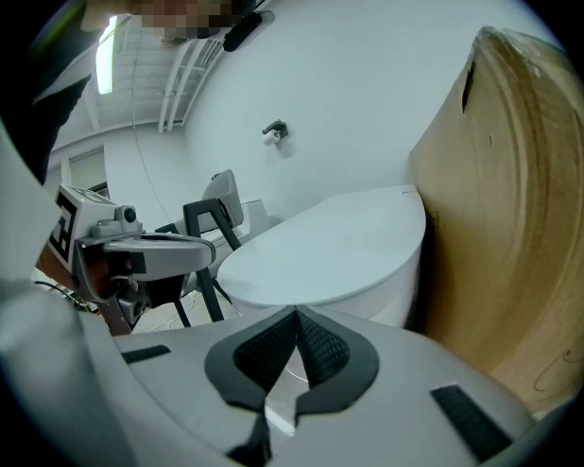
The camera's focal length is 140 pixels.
Q1. In three-dimensional space, how far apart are point (219,124) and point (211,226) (centimetres)? Just the number.
A1. 168.4

Q2. In three-dimensional space, how far apart are point (352,181) and point (267,116) (centimetres)? Just the number.
A2. 86.5

Q3. In three-dimensional space, how far apart are point (313,192) and point (301,197) (centimetres)? Just the number.
A3. 10.8

Q4. Can you tell how far point (211,226) is from the camera (centimetres)? Just the number.
A4. 41.9

Q5. Point (313,192) is further than point (352,181) by how much (centimetres)? Just the number.
A5. 20.0

Q6. Compute the depth of point (301,197) in camera coordinates. (Unit: centimetres) Just the number.
A6. 106.9

Q7. Tell me: point (219,124) or point (267,116), which is nearer the camera?
A7. point (267,116)

Q8. Please report the distance between the lens and point (238,151). (Unit: centimetres) Just the number.
A8. 131.3

